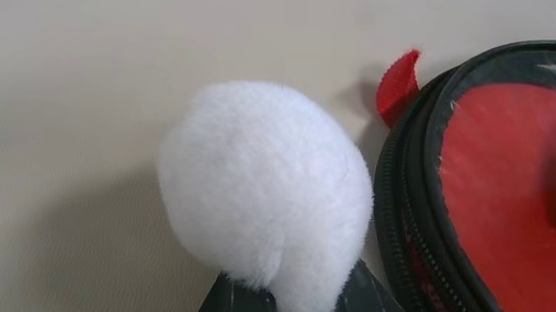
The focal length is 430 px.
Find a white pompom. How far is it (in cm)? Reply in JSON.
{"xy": [267, 191], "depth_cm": 6.7}
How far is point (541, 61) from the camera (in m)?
0.16
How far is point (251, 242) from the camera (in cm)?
6.7
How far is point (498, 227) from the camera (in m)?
0.13
